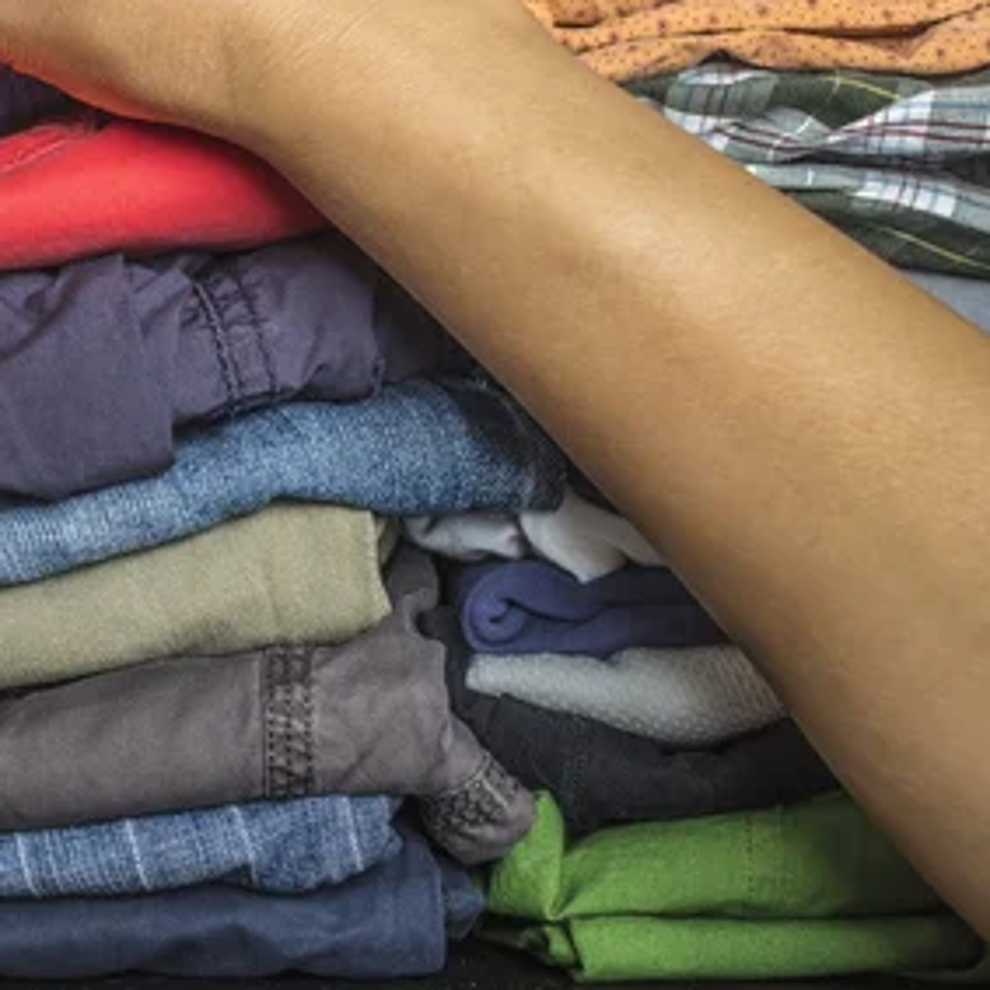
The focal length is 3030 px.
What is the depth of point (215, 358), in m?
0.66
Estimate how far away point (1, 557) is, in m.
0.66
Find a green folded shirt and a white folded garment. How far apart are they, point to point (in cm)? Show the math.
Green folded shirt: pixel (725, 900), depth ≈ 69.0 cm
White folded garment: pixel (641, 690), depth ≈ 69.5 cm
Difference in the image plane ≈ 5.0 cm
Depth difference = 69.5 - 69.0 = 0.5 cm
Total distance = √(difference in the image plane² + depth difference²) = √(5.0² + 0.5²) = 5.0 cm
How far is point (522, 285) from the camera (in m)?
0.61
